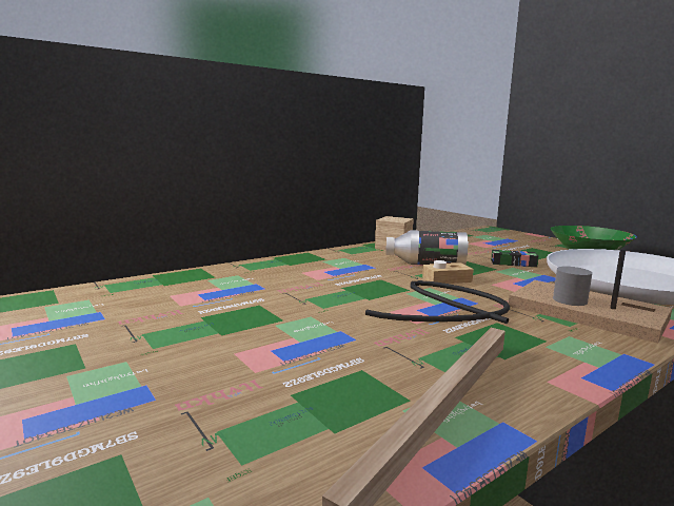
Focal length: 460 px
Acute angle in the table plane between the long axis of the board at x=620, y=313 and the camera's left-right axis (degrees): 42
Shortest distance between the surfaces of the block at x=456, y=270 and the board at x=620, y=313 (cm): 8
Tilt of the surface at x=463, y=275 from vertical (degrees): 1
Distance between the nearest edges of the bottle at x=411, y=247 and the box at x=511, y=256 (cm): 5
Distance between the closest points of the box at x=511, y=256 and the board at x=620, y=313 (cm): 13
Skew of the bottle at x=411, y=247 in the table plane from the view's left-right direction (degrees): 7
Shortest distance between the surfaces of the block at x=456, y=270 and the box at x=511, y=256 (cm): 10
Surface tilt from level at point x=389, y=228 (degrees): 90
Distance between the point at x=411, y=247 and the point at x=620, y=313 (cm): 31
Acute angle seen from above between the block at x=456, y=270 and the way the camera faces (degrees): 75
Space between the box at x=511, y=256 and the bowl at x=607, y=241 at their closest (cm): 8
